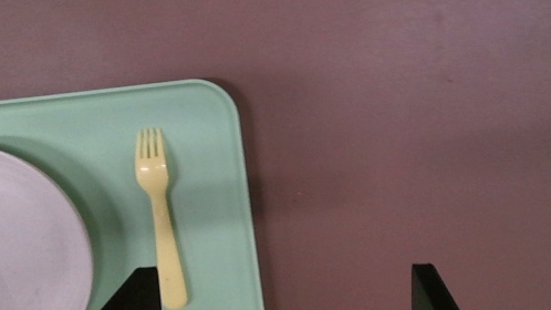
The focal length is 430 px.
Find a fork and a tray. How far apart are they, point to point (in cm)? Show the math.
Fork: at (160, 214), depth ≈ 36.2 cm
Tray: at (219, 214), depth ≈ 36.4 cm
Difference across the image ≈ 4.9 cm
Depth difference = 36.4 - 36.2 = 0.2 cm
Straight-line distance = √(difference across the image² + depth difference²) = √(4.9² + 0.2²) = 4.9 cm
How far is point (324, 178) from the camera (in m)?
0.363
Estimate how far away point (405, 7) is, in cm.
34.5
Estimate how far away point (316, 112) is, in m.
0.356
